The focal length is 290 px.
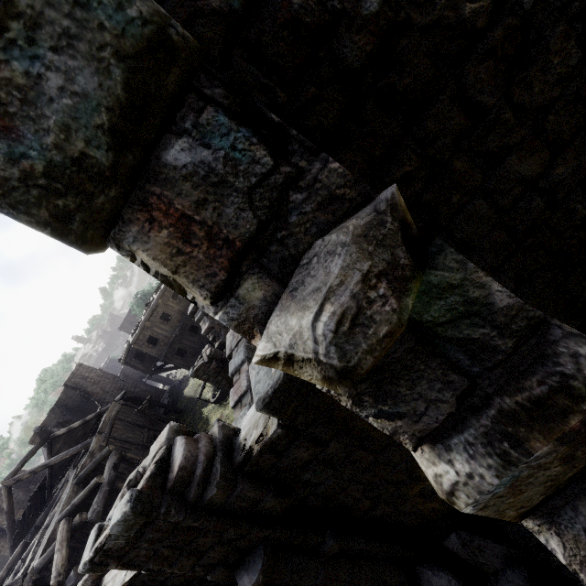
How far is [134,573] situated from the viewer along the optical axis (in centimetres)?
464

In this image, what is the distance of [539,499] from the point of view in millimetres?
1182

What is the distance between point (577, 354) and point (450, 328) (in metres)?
0.41

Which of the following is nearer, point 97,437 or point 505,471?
point 505,471

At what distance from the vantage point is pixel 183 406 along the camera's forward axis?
30.1 m

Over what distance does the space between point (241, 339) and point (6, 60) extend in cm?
842

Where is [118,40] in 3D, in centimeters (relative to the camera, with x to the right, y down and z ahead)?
(-51, -74, 85)

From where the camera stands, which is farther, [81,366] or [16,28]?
[81,366]

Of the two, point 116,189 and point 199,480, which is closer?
point 116,189

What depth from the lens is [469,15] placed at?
2.17 m

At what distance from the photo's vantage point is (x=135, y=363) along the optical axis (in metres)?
28.0

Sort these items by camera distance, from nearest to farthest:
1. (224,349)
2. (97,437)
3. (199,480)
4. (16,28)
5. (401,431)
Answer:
(16,28)
(401,431)
(199,480)
(224,349)
(97,437)

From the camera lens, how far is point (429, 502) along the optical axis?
17.6 ft

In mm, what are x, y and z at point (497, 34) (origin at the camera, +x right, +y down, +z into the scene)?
(1581, -1998, 2264)

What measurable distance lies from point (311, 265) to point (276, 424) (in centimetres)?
324

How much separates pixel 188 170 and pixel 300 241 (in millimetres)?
469

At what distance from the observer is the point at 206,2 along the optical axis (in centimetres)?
186

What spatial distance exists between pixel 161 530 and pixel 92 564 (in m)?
0.97

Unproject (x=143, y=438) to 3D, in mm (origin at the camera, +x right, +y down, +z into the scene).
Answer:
(-11289, 10943, 22094)

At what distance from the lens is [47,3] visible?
0.79m

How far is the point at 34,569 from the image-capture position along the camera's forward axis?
11.6 metres

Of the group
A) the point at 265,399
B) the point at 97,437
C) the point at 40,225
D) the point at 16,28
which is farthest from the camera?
the point at 97,437

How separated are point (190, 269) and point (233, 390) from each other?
694 cm
